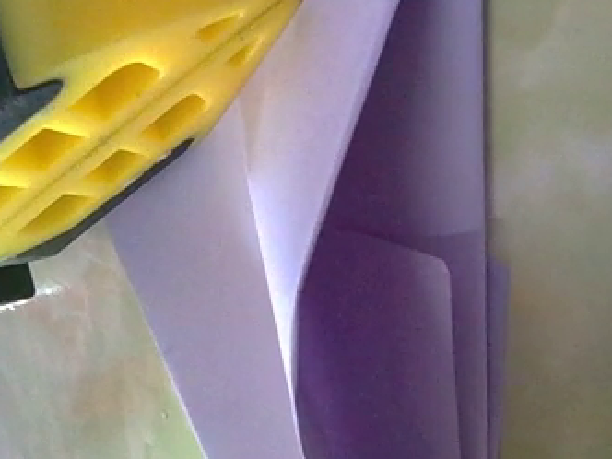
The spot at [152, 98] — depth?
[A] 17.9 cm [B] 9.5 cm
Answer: B
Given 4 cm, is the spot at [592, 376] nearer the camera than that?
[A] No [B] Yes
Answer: A
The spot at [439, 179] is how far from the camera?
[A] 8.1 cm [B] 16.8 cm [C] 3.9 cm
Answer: A
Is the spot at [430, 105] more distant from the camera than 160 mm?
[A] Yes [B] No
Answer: B
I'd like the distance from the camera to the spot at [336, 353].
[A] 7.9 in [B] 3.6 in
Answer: B
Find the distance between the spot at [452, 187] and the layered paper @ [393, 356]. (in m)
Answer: 0.022 m
